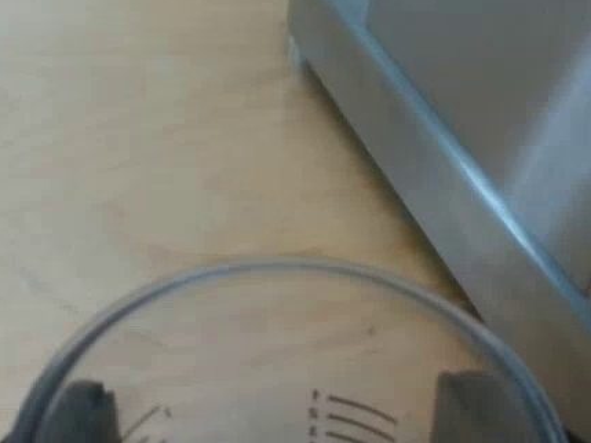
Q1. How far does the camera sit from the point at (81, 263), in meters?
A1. 0.249 meters.

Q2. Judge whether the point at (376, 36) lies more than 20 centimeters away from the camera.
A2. Yes

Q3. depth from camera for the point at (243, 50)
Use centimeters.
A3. Somewhere near 33.5 centimeters.

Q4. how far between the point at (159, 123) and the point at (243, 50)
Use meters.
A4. Around 0.056 meters.

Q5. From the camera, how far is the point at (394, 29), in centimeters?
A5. Depth: 24.3 centimeters.

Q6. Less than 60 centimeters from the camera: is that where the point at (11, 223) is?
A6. Yes

